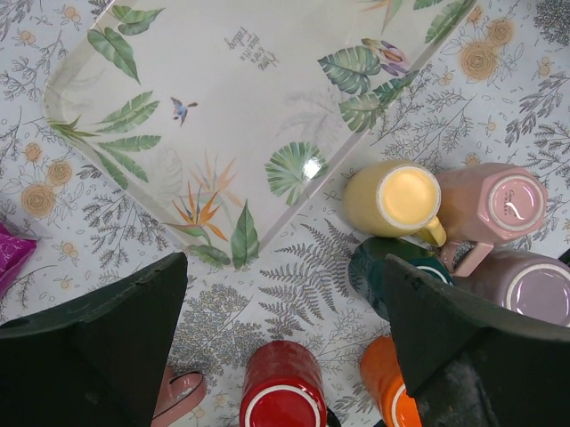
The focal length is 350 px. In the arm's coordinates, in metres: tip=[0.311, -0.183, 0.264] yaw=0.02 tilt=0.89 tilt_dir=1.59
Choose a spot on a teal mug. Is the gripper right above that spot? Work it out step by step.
Teal mug: at (367, 264)
Spot straight below the gripper: (283, 238)
Error right in the image: about 0.084 m
Error up in the image: about -0.022 m
Image right, in the arm's axes = (cos(yaw), sin(yaw)) = (cos(0.02), sin(0.02)) = (1.000, 0.020)
Image up, in the arm's axes = (-sin(yaw), cos(yaw)) = (-0.020, 1.000)
Move = error right * image right + error up * image up = 0.084 * (1.000, 0.020) + (-0.022) * (-0.020, 1.000) = (0.084, -0.020) m
Target = tip + move = (0.311, -0.183) + (0.084, -0.020) = (0.395, -0.203) m
Distance to move = sqrt(0.084^2 + (-0.020)^2) = 0.086 m
Lined up (within 0.02 m)? 0.086 >= 0.02, so no
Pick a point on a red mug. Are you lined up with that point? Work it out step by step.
Red mug: at (283, 396)
Spot straight below the gripper: (283, 238)
Error right in the image: about 0.003 m
Error up in the image: about -0.141 m
Image right, in the arm's axes = (cos(yaw), sin(yaw)) = (cos(0.02), sin(0.02)) = (1.000, 0.020)
Image up, in the arm's axes = (-sin(yaw), cos(yaw)) = (-0.020, 1.000)
Move = error right * image right + error up * image up = 0.003 * (1.000, 0.020) + (-0.141) * (-0.020, 1.000) = (0.006, -0.141) m
Target = tip + move = (0.311, -0.183) + (0.006, -0.141) = (0.317, -0.324) m
Distance to move = sqrt(0.006^2 + (-0.141)^2) = 0.141 m
Lined up (within 0.02 m)? 0.141 >= 0.02, so no
